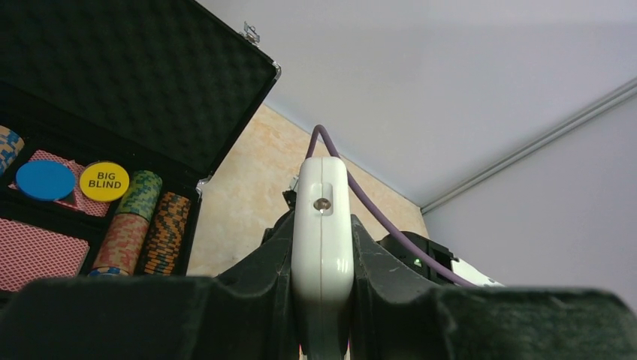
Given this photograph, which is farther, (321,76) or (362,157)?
(362,157)

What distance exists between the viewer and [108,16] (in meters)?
0.360

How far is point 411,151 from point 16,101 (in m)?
0.898

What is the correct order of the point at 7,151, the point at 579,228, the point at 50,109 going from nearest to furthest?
the point at 7,151, the point at 50,109, the point at 579,228

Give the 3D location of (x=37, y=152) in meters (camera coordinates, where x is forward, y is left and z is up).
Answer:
(0.366, 0.327, 0.031)

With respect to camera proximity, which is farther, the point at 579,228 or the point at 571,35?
the point at 579,228

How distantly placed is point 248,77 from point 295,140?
1.237ft

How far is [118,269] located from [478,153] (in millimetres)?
1023

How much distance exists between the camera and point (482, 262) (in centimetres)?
98.2

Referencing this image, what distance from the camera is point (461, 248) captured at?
1.051 meters

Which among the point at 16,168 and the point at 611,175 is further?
the point at 611,175

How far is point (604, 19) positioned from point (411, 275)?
100.6 centimetres

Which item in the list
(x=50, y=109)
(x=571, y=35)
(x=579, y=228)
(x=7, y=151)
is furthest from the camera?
(x=579, y=228)

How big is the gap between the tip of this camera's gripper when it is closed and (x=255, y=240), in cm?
42.3

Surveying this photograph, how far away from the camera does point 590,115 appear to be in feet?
3.057

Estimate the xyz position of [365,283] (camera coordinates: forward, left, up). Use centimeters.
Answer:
(8.1, -1.0, -2.6)

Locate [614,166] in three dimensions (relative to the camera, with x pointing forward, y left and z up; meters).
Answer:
(0.844, -0.764, 0.037)

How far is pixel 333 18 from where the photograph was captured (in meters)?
0.699

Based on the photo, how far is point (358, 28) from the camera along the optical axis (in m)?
0.720

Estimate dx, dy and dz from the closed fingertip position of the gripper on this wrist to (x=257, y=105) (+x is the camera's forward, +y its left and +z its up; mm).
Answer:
(310, 94, 125)

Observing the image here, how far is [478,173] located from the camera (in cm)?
110.4

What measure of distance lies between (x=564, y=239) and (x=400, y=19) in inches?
27.90

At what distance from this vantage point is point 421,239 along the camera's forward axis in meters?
0.324

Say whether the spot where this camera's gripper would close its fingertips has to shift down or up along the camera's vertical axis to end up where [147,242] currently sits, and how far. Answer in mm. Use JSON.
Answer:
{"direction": "down", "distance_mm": 55}

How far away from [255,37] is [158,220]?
0.870ft

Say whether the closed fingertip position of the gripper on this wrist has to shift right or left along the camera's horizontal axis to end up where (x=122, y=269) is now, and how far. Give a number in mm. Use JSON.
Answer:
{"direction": "left", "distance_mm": 211}

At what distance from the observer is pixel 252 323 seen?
0.168 feet
